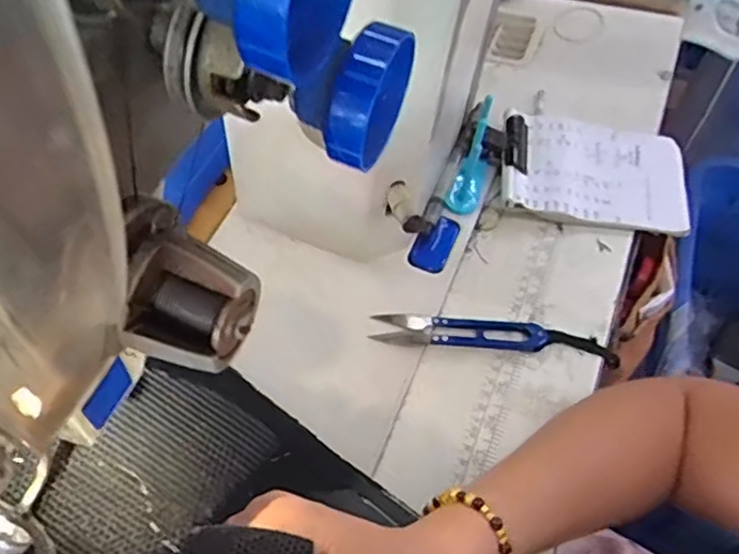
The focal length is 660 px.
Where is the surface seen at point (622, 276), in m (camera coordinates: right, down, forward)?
(0.193, 0.000, 0.501)

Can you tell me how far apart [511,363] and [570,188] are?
0.17m

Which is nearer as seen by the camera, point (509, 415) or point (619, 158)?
point (509, 415)

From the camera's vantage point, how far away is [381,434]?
0.42 metres

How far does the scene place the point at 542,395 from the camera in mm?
437

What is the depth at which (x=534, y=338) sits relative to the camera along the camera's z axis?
457mm

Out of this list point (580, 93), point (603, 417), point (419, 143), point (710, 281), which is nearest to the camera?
point (603, 417)

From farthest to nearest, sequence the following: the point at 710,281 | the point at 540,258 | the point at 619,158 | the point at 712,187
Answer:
1. the point at 710,281
2. the point at 712,187
3. the point at 619,158
4. the point at 540,258

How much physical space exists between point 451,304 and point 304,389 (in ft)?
0.44

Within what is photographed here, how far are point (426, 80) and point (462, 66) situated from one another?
137mm

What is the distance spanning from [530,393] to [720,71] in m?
0.62

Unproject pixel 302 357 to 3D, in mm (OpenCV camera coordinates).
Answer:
(-45, 54, 438)

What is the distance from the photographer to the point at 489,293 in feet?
1.63

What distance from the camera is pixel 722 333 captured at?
1.02 m

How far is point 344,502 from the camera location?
1.139ft

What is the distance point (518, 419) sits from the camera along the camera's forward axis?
1.407 ft

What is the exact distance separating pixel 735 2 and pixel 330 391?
684 mm

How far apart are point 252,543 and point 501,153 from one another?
0.41 m

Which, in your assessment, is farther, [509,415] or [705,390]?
[509,415]

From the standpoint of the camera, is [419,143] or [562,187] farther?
[562,187]

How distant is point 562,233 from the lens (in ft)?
1.72

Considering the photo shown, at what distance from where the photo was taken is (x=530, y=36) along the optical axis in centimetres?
68.6

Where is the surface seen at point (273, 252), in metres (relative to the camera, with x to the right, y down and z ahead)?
(-0.071, -0.018, 0.485)
